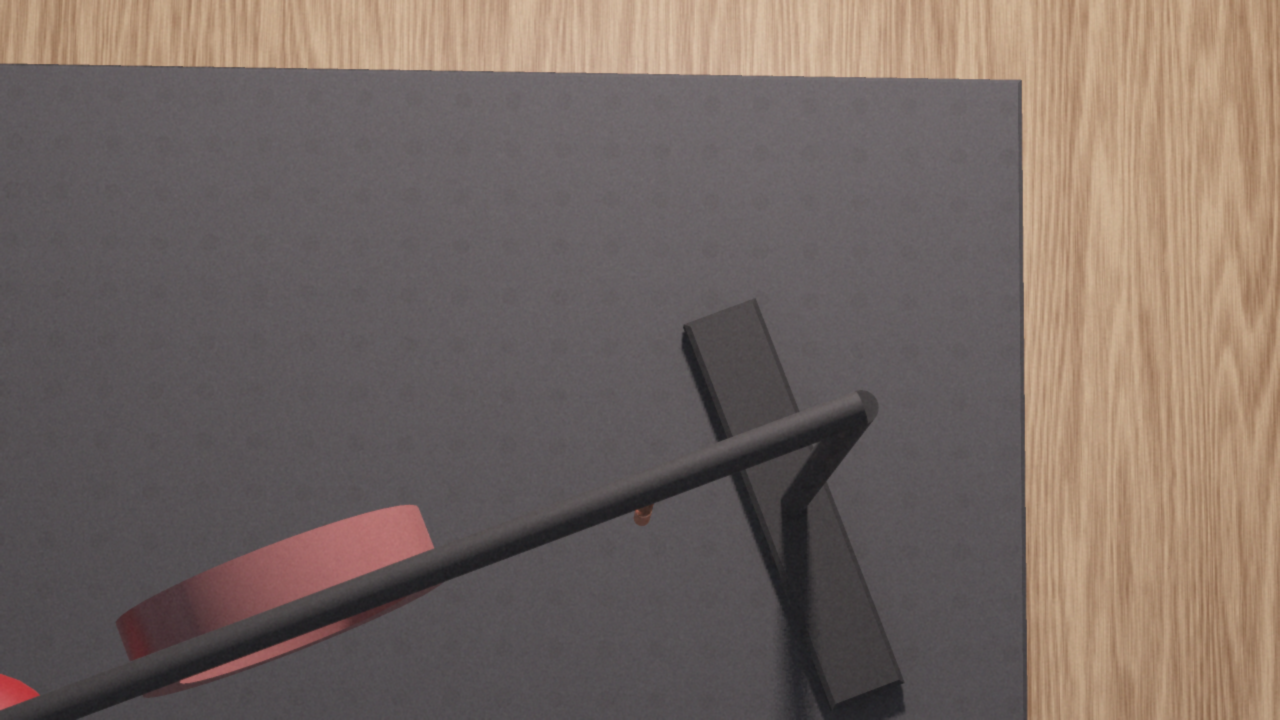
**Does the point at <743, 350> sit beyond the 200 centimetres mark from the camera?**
Nope

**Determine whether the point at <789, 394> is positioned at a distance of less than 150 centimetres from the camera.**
Yep

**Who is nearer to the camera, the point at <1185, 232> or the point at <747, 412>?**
The point at <747, 412>

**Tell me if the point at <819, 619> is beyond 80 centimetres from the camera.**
Yep

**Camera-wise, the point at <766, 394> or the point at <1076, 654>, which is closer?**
The point at <766, 394>

